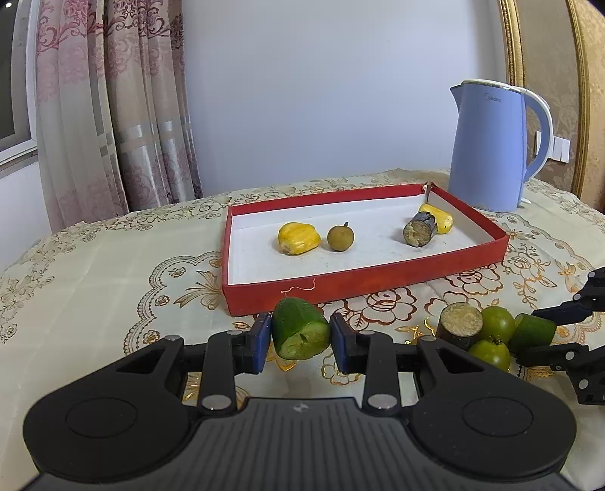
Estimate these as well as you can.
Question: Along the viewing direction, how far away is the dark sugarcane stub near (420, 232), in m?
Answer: About 0.308 meters

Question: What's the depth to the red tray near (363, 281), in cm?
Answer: About 24.1 centimeters

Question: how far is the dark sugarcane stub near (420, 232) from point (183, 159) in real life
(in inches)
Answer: About 36.2 inches

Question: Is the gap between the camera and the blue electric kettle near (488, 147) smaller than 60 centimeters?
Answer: Yes

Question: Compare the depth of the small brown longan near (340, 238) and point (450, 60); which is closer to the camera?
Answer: The small brown longan near (340, 238)

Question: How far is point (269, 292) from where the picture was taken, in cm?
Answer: About 22.8 centimeters

